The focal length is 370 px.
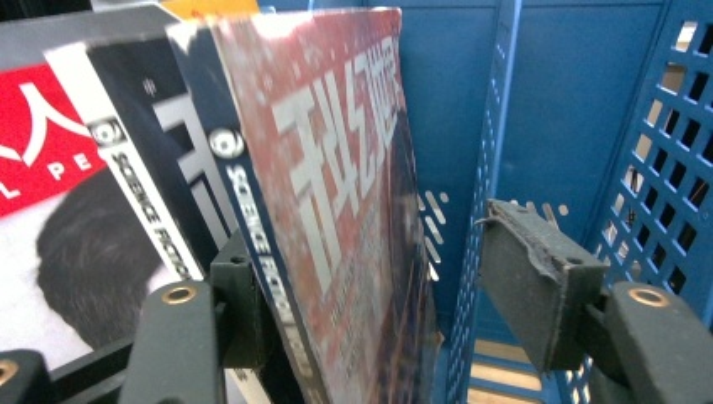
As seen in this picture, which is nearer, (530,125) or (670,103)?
(670,103)

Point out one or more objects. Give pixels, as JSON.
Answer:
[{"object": "red-cover mag", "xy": [337, 211]}]

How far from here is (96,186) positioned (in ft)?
0.513

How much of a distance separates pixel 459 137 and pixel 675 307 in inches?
7.76

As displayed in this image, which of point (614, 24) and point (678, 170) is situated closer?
point (678, 170)

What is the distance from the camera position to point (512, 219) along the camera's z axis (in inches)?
3.60

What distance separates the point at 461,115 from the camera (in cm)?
24.0

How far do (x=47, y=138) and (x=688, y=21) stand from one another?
0.939ft

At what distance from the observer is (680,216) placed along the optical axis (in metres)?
0.159

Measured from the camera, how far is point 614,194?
222 mm

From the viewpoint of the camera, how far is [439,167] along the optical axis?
262 millimetres

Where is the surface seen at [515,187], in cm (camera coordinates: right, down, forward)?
(11.2, -1.0, 25.5)

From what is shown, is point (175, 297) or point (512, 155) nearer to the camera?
point (175, 297)

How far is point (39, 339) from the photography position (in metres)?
0.133

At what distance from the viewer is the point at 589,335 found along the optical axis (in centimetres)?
7.0

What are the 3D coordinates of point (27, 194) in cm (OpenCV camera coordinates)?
(-12.5, -0.3, 13.8)

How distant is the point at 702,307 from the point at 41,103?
0.891 ft

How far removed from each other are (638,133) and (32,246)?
29.2 centimetres
